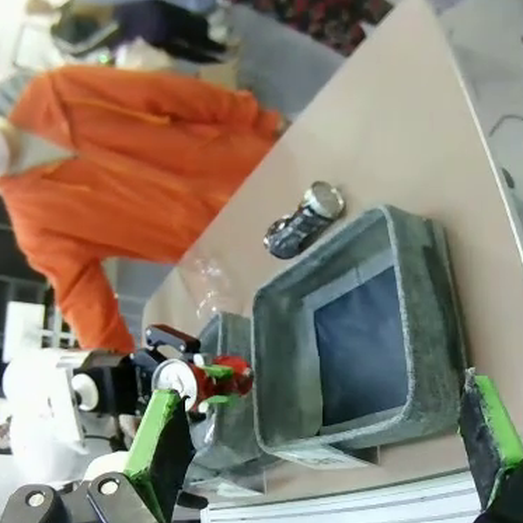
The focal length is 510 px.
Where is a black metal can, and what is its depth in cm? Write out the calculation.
Position in the image: (295, 232)
Endpoints: (272, 254), (336, 189)
Apparent size = sqrt((336 - 272)^2 + (254 - 189)^2) = 91 px
Actual size: about 13.5 cm
Distance = focal length * actual size / apparent size = 510 * 13.5 / 91 = 75.7 cm
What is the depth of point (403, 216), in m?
0.503
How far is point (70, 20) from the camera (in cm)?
275.8
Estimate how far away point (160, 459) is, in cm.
11.7
